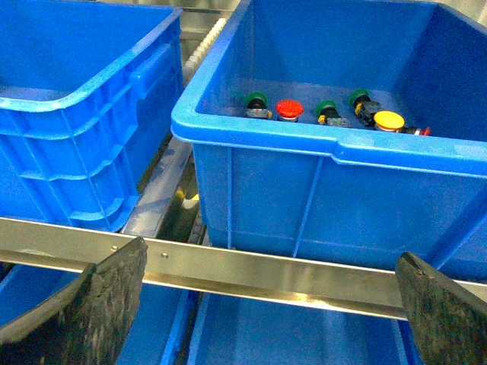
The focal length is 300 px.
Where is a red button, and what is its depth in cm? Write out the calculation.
Pixel: (289, 108)
Edges: (275, 109), (303, 109)
Apparent span = 303 - 275 = 28 px
True span ~ 4.0 cm
Distance from the camera = focal length * true span / apparent span = 300 * 4.0 / 28 = 42.9 cm
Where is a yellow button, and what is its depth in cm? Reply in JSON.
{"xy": [389, 119], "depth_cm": 44.9}
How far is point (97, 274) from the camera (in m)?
0.082
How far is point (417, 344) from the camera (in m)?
0.088
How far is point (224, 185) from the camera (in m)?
0.248
